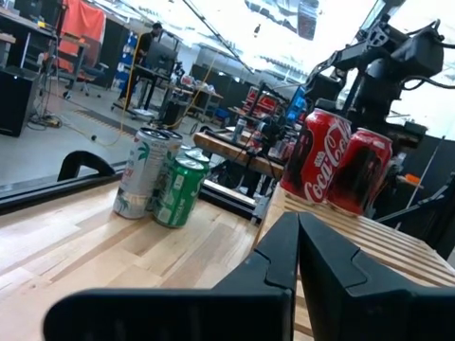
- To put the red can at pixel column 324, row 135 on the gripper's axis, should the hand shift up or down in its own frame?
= down
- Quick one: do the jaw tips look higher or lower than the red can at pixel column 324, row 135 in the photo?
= lower
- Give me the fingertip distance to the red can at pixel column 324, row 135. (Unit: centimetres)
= 32.5
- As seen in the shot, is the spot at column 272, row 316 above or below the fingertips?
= below
